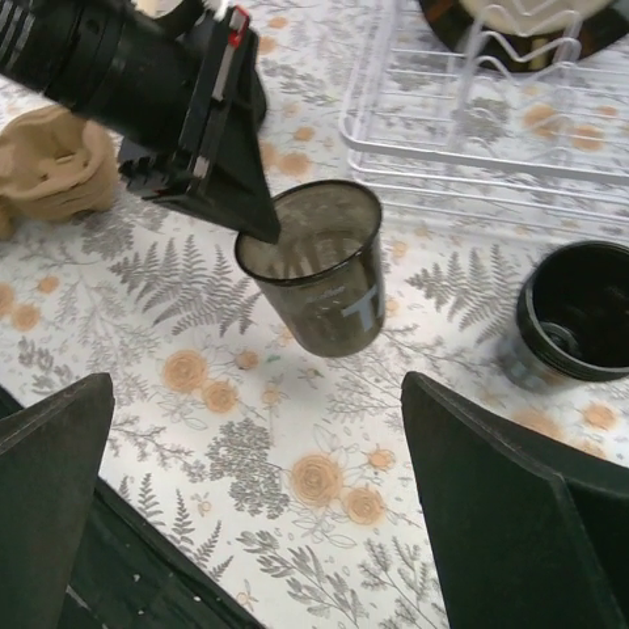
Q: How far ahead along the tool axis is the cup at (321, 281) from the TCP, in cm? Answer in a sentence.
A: Projected onto the approach axis, the distance from the fingertips to the cup at (321, 281) comes to 11.1 cm.
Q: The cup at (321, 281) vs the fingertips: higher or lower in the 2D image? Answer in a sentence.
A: In the 2D image, the cup at (321, 281) appears higher than the fingertips.
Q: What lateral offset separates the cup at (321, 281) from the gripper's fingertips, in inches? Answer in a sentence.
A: The side-to-side move that centers the gripper on the cup at (321, 281) is 1.3 in right.
